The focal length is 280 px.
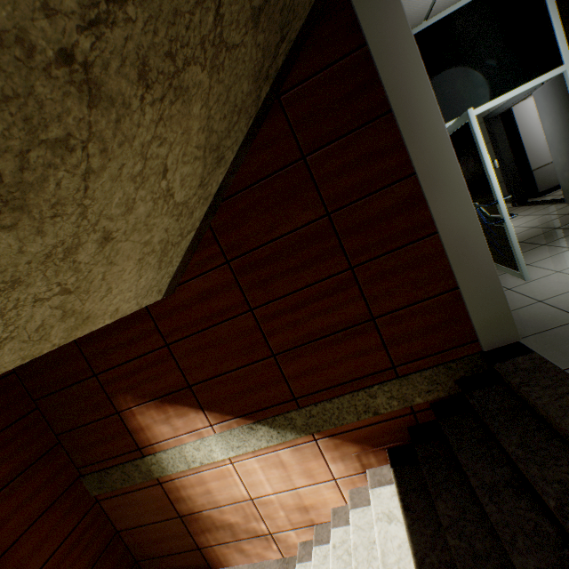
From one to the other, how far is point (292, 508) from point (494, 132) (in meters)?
8.13

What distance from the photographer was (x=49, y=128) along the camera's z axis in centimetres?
89

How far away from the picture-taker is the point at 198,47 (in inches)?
48.9

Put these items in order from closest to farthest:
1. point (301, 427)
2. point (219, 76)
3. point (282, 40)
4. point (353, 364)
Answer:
1. point (219, 76)
2. point (282, 40)
3. point (353, 364)
4. point (301, 427)

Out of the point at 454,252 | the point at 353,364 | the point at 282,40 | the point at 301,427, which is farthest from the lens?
the point at 301,427

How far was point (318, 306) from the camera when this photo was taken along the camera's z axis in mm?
2594

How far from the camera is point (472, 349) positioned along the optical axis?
246cm

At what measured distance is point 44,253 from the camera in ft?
3.80

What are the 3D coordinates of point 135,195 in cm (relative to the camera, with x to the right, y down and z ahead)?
(-75, -45, 144)

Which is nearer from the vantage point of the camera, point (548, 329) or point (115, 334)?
point (548, 329)

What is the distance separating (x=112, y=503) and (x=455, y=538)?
3893 mm

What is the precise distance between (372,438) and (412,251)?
186 centimetres

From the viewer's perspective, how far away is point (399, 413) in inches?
106

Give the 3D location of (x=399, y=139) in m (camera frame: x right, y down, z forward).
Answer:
(0.89, -1.12, 2.20)

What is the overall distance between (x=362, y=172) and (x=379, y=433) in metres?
2.42

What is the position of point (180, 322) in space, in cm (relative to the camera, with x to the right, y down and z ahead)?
(-104, 38, 286)

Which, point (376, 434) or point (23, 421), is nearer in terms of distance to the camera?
point (376, 434)

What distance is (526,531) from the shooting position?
1.50 meters

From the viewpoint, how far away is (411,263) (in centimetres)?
238

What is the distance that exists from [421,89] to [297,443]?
331 cm

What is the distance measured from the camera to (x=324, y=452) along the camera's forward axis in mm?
2924

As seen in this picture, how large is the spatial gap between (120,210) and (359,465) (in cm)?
309

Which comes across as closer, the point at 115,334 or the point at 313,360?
the point at 313,360
